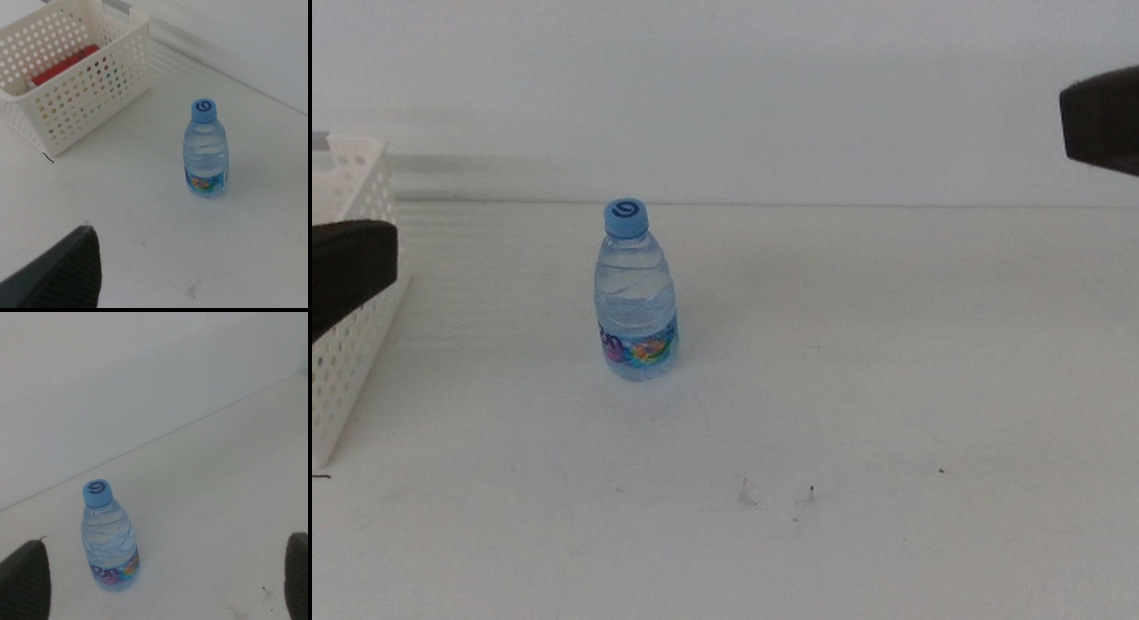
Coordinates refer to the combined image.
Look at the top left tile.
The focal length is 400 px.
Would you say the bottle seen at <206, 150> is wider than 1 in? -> Yes.
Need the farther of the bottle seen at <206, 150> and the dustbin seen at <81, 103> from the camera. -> The dustbin.
